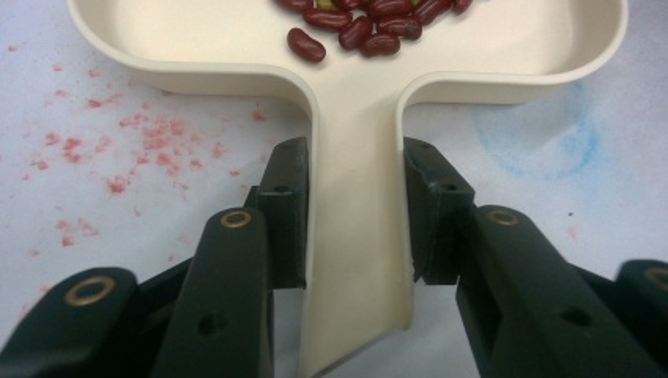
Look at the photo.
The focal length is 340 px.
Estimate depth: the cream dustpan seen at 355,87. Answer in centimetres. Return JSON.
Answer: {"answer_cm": 11.0}
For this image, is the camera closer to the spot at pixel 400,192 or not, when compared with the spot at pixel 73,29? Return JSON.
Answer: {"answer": true}
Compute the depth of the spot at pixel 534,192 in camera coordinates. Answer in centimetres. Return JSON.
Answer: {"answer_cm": 11.7}
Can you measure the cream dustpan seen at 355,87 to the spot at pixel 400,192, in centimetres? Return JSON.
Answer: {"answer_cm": 4.2}
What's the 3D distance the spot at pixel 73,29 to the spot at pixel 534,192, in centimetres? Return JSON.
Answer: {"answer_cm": 17.3}
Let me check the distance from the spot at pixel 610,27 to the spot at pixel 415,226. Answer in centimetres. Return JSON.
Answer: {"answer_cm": 8.9}
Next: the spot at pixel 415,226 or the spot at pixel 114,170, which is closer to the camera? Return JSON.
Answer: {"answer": "spot at pixel 415,226"}
